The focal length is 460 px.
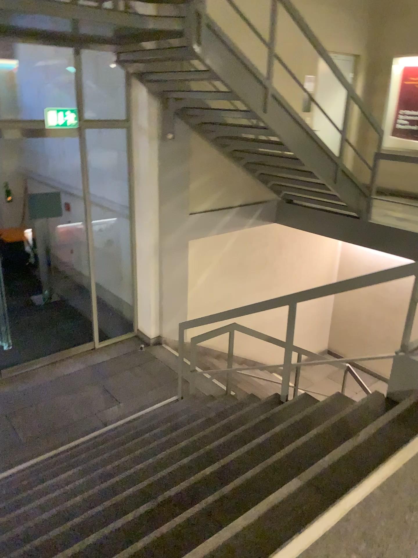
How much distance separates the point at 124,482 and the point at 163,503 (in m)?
0.55

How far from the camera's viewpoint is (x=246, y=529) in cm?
188

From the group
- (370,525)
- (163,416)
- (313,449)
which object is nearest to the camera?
(370,525)

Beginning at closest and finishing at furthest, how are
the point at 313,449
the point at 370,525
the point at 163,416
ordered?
the point at 370,525, the point at 313,449, the point at 163,416

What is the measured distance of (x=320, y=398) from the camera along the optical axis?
344 centimetres

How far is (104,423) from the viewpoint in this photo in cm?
483

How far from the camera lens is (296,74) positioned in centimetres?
478

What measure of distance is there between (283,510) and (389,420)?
0.96 metres

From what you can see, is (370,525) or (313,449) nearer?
(370,525)

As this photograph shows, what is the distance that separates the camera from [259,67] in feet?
14.1

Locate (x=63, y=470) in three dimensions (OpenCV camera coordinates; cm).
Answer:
(-110, 151, 352)

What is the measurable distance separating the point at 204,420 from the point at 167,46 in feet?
10.2

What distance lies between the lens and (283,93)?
15.4ft

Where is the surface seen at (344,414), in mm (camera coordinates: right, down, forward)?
(854, 887, 2906)

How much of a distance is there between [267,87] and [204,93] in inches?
24.3

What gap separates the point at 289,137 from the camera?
4988 millimetres

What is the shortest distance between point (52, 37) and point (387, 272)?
2947 millimetres

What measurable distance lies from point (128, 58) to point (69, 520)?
12.5 feet

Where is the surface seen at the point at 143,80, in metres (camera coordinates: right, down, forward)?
(-0.67, -2.00, 4.81)

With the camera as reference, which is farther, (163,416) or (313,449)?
(163,416)

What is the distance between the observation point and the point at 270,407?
3607 millimetres

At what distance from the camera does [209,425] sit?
12.0ft

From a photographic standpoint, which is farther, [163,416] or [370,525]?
[163,416]
